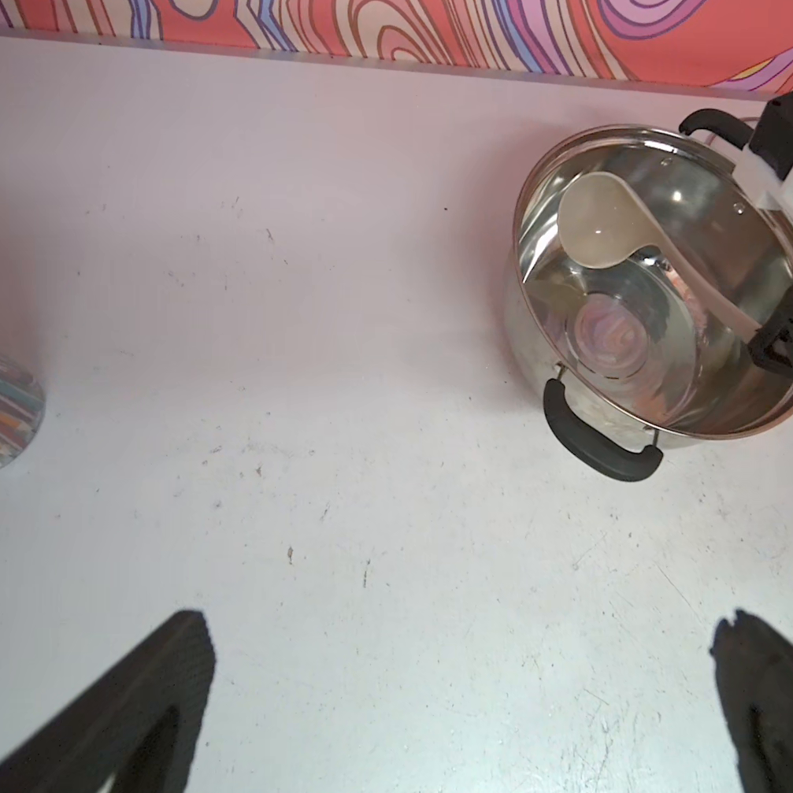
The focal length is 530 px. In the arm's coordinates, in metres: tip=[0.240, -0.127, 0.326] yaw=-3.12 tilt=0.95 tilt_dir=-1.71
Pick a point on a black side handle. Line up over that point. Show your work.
Black side handle: pixel (613, 461)
Where the gripper would land: (374, 632)
Gap right in the image ≈ 0.133 m
Gap up in the image ≈ 0.088 m
Image right, in the arm's axes = (cos(yaw), sin(yaw)) = (cos(-3.12), sin(-3.12)) = (-1.000, -0.022)
Image up, in the arm's axes = (-sin(yaw), cos(yaw)) = (0.022, -1.000)
Move = gap right × image right + gap up × image up = 0.133 × (-1.000, -0.022) + 0.088 × (0.022, -1.000) = (-0.131, -0.091) m
New position = tip + move = (0.240, -0.127) + (-0.131, -0.091) = (0.109, -0.218) m
Distance to move = √((-0.131)² + (-0.091)²) = 0.160 m
Lined up to begin with (within 0.02 m)? 0.160 ≥ 0.02, so no
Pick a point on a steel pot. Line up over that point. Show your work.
Steel pot: pixel (644, 376)
Where the gripper would land: (374, 632)
Gap right in the image ≈ 0.236 m
Gap up in the image ≈ 0.200 m
Image right, in the arm's axes = (cos(yaw), sin(yaw)) = (cos(-3.12), sin(-3.12)) = (-1.000, -0.022)
Image up, in the arm's axes = (-sin(yaw), cos(yaw)) = (0.022, -1.000)
Move = gap right × image right + gap up × image up = 0.236 × (-1.000, -0.022) + 0.200 × (0.022, -1.000) = (-0.232, -0.205) m
New position = tip + move = (0.240, -0.127) + (-0.232, -0.205) = (0.008, -0.332) m
Distance to move = √((-0.232)² + (-0.205)²) = 0.310 m
Lined up to begin with (within 0.02 m)? 0.310 ≥ 0.02, so no
